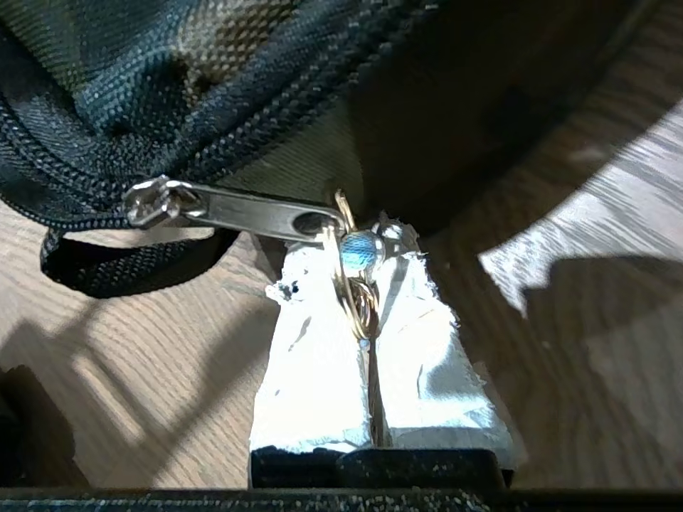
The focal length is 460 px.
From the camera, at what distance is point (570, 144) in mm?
201

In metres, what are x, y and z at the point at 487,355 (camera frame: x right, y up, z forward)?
(0.067, -0.046, 0.217)

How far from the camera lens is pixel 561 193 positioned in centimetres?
20.4

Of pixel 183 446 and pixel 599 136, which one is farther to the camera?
pixel 183 446

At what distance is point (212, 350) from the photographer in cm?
27.1

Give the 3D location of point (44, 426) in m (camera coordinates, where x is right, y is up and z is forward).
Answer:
(-0.213, -0.122, 0.314)

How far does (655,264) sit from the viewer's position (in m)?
0.195

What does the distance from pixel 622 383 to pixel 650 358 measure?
15 millimetres

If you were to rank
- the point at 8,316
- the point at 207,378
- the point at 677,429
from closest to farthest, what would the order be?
the point at 677,429, the point at 207,378, the point at 8,316

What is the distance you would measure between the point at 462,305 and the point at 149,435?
21.1 centimetres

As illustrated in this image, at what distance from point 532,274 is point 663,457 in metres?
0.091

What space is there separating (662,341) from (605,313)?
0.024 meters

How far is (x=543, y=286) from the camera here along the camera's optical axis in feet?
0.684

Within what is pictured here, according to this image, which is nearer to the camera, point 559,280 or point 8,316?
point 559,280

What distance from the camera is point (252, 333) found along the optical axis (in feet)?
0.861

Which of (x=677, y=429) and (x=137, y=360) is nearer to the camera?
(x=677, y=429)

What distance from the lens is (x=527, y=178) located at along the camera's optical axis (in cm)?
20.8

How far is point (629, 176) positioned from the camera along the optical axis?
0.195 m

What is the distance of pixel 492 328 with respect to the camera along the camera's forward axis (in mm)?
216

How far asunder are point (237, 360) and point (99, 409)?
0.377 ft

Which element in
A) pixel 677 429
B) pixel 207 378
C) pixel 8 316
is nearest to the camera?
pixel 677 429

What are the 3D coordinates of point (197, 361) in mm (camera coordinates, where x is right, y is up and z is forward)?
(-88, -64, 275)
